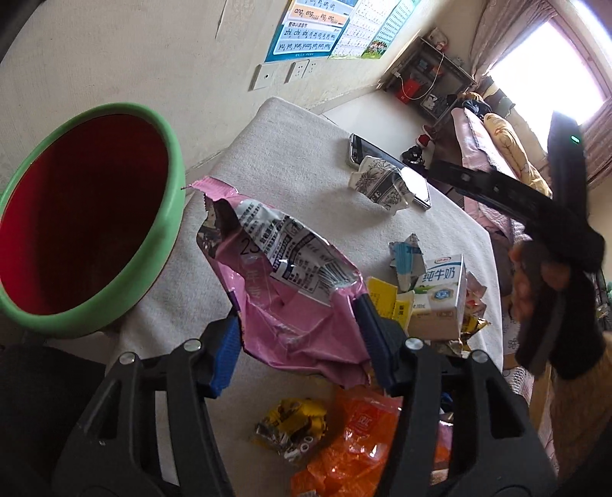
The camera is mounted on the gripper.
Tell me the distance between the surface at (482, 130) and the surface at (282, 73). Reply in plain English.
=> Looks like 1374 millimetres.
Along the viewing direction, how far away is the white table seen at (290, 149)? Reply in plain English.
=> It's roughly 279 millimetres from the lens.
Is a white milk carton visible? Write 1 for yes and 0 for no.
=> 1
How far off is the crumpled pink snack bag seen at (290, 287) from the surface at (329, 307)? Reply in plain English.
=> Estimated: 22 millimetres.
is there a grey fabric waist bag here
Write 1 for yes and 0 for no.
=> 0
